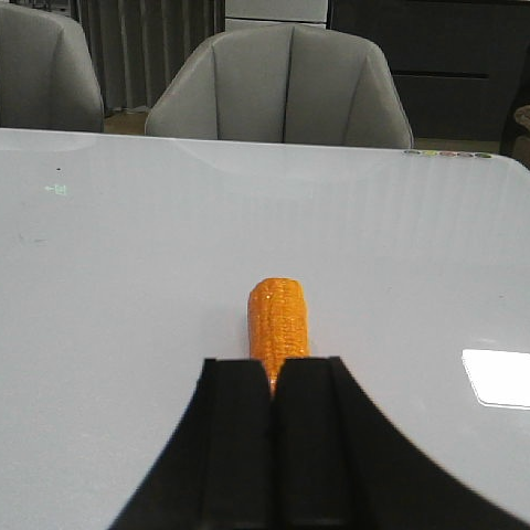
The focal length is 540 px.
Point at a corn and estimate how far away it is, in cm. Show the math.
Location: (278, 315)
Edges: (249, 336), (307, 333)
Size in pixels = √((307 - 249)² + (336 - 333)²) = 58 px
Real size ≈ 3.9 cm
Depth = focal length · real size / size in pixels = 540 · 3.9 / 58 = 36.3 cm
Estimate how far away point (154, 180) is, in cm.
71.4
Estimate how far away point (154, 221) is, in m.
0.602
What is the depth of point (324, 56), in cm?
100.9
